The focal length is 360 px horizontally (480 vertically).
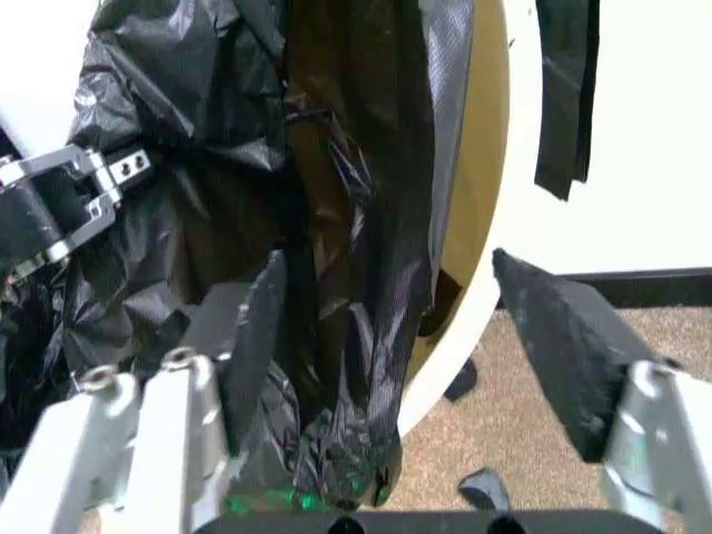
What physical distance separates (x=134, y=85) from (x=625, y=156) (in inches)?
20.78

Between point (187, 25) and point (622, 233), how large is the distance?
1.821ft

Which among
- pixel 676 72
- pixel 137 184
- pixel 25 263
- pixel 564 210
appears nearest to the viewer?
pixel 25 263

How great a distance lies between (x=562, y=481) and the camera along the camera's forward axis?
0.43m

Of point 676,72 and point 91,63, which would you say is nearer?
point 91,63

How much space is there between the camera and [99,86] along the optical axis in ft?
0.71

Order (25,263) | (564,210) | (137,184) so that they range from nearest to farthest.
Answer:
(25,263) < (137,184) < (564,210)

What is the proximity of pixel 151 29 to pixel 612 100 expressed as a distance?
1.561ft

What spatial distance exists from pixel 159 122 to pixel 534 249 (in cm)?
50.6

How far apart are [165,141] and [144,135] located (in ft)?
0.04

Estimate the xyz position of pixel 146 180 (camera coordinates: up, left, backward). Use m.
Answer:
(0.043, 0.129, -0.226)

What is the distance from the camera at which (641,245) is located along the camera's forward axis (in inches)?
19.36

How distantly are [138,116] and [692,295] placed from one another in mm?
689

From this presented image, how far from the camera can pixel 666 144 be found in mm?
423

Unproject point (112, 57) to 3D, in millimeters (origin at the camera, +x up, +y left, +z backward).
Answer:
(97, 143, -215)

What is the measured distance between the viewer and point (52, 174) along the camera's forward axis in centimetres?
17.9

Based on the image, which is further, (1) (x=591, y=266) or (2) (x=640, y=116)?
(1) (x=591, y=266)

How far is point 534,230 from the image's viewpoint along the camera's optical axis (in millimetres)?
521

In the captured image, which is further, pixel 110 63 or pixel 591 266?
pixel 591 266

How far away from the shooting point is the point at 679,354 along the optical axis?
18.74 inches

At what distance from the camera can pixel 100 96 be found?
214 mm

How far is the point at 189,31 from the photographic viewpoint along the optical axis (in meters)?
0.21

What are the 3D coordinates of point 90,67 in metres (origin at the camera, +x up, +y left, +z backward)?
(0.092, 0.157, -0.216)
